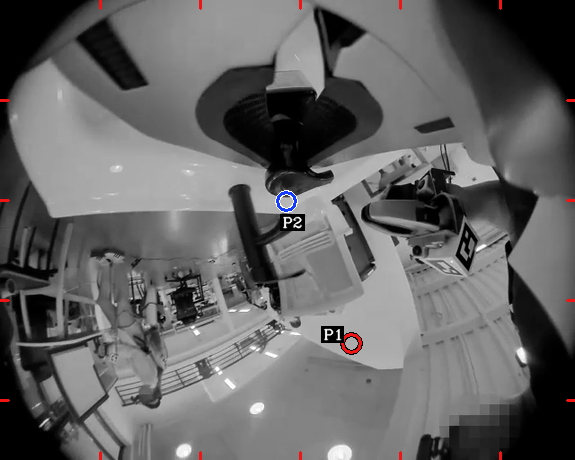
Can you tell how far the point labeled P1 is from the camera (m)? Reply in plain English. From the viewpoint of this photo, the point labeled P1 is 2.41 m away.
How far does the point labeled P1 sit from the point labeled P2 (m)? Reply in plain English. The estimated distance from the point labeled P1 to the point labeled P2 is 3.56 m.
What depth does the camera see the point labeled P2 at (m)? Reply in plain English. The photo places the point labeled P2 at a depth of 0.39 m.
